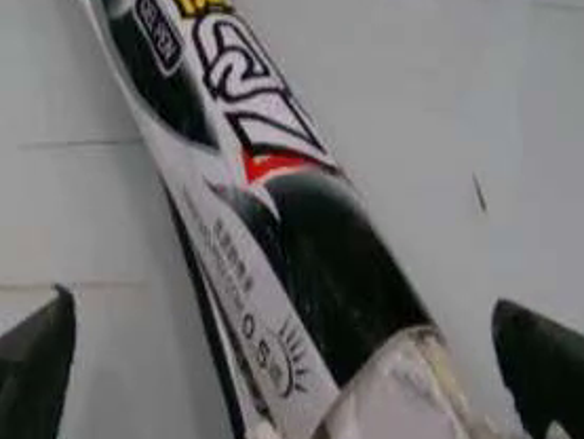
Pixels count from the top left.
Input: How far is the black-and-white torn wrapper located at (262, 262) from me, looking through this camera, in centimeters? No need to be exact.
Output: 12 cm or so.
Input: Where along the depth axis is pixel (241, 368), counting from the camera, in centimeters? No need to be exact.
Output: 12 cm or so.
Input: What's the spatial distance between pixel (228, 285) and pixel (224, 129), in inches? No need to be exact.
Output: Straight line: 1 in.
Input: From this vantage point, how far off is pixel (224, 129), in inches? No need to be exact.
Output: The depth is 5 in.
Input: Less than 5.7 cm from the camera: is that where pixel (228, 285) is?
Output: No
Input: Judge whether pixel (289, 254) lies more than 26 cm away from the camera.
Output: No
